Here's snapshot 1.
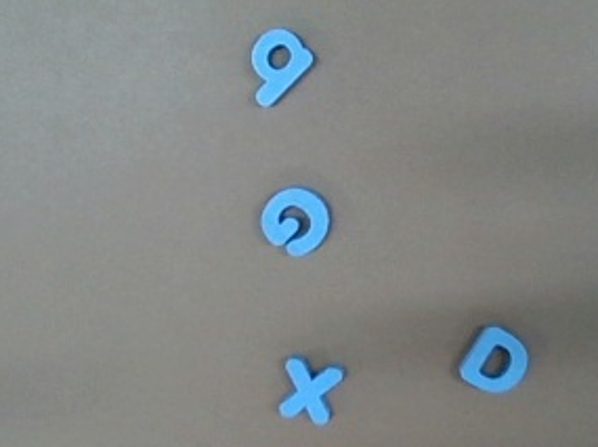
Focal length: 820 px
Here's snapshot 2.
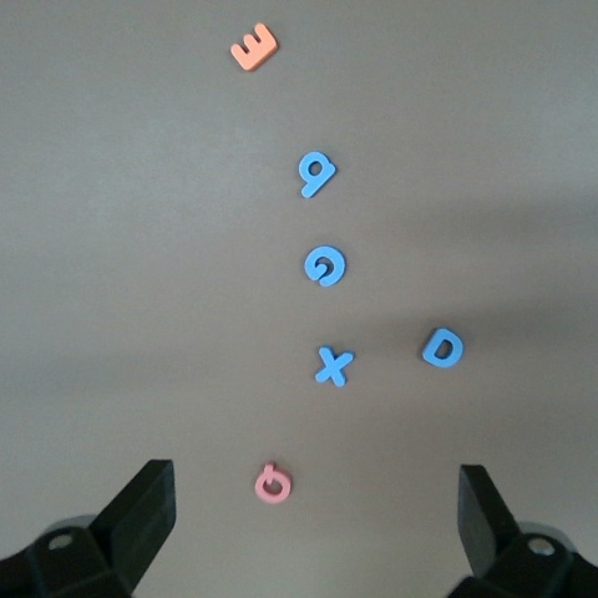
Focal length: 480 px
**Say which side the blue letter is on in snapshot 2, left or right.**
right

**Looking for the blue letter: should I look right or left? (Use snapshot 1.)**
right

